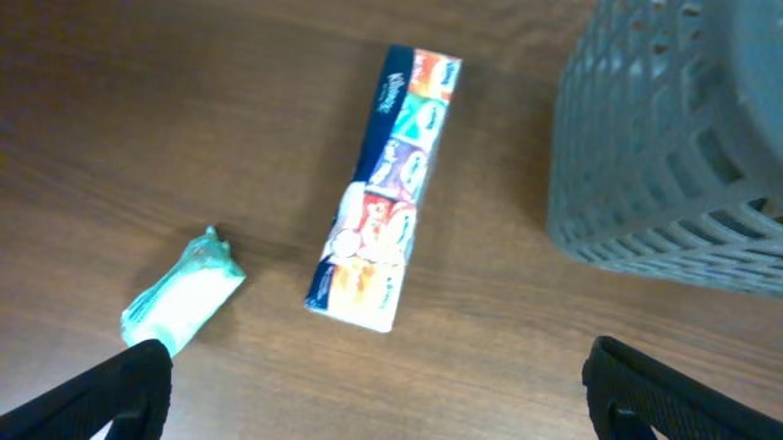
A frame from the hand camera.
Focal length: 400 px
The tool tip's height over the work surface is 28.4 cm.
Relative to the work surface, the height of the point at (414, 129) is 6.1 cm.
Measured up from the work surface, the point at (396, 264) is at 5.9 cm.
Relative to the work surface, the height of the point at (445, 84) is 5.8 cm.
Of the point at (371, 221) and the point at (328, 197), the point at (371, 221) is higher.
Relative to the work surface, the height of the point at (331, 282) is 6.0 cm.
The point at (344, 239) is 6.0 cm above the work surface.
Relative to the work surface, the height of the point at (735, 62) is 27.1 cm.
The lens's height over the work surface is 38.5 cm.
